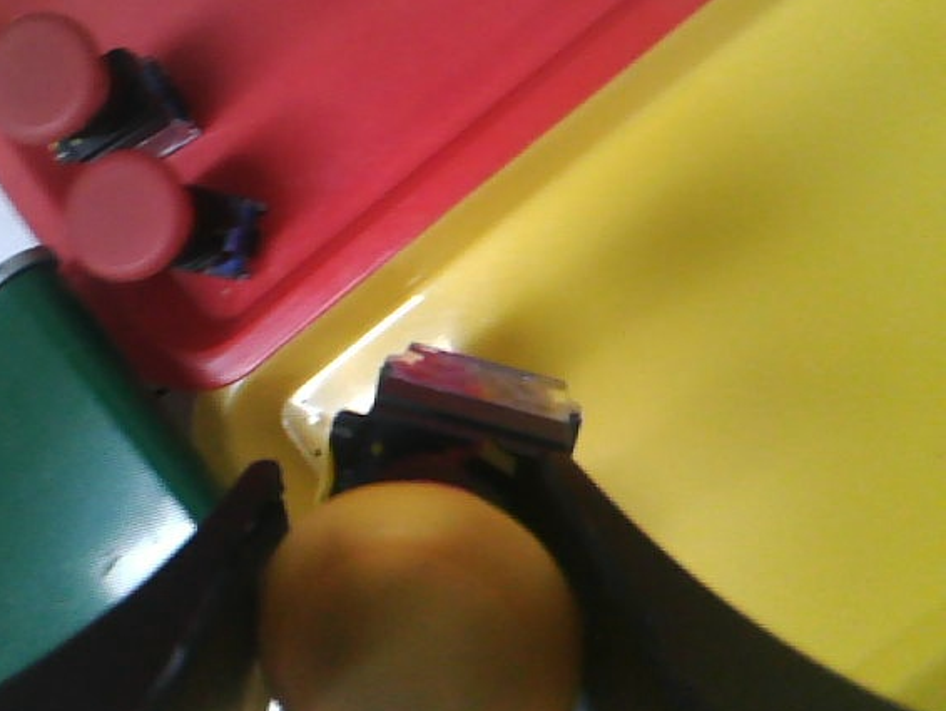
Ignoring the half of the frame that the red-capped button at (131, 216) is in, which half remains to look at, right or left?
right

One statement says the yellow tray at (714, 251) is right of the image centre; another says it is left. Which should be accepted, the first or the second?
the first

